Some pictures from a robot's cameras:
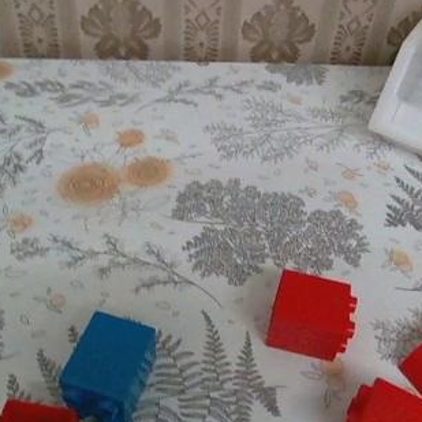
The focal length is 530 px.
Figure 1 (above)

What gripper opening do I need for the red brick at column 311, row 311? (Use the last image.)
about 4.3 cm
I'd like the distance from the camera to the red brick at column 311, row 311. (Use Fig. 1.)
about 27.5 cm
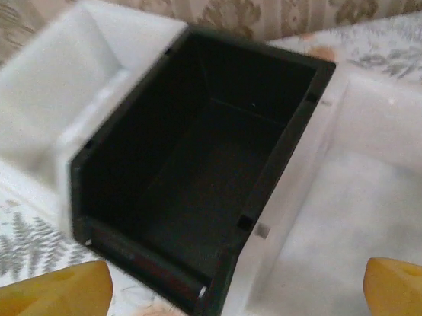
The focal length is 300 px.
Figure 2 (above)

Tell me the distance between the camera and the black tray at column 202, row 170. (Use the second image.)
about 25.4 cm
